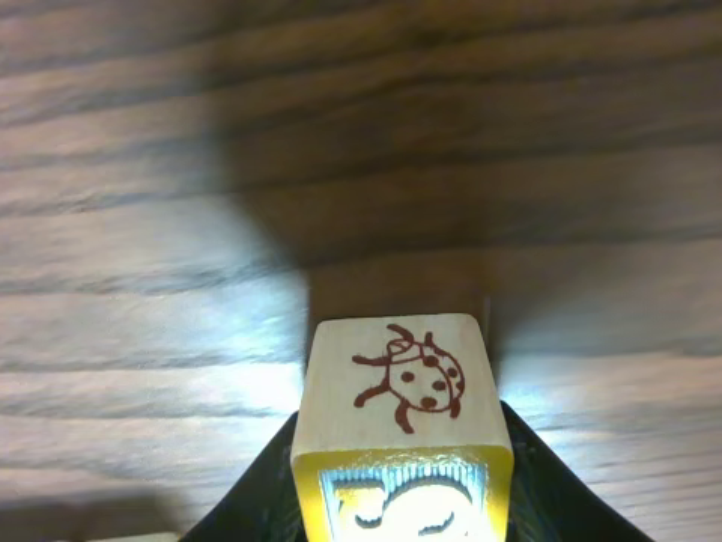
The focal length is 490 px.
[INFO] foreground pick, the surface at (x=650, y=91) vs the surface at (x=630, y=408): The surface at (x=650, y=91)
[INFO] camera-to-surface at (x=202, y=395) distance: 0.10 m
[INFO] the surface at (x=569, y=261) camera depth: 0.08 m
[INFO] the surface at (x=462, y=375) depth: 0.08 m
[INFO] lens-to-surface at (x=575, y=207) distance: 0.08 m
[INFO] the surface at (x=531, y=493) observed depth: 0.06 m
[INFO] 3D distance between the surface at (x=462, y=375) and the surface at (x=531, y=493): 0.02 m
